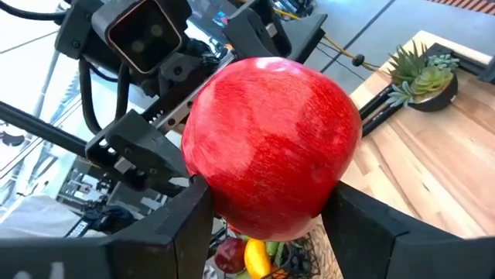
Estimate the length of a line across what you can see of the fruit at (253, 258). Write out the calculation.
Physical size ≈ 5.6 cm
Endpoints: (244, 258), (269, 258)
Apparent size = 269 - 244 = 25 px
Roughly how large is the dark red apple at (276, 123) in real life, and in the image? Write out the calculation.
Physical size ≈ 6.7 cm
Endpoints: (221, 216), (309, 69)
Apparent size = √((309 - 221)² + (216 - 69)²) = 171 px
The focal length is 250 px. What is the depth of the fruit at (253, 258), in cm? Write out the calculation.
Depth = focal length × physical size / apparent size = 250 × 5.6 / 25 = 56.0 cm
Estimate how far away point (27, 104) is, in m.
3.91
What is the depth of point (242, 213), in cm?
9.4
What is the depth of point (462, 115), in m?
0.48
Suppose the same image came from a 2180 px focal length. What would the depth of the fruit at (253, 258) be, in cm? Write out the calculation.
Depth = focal length × physical size / apparent size = 2180 × 5.6 / 25 = 488.3 cm
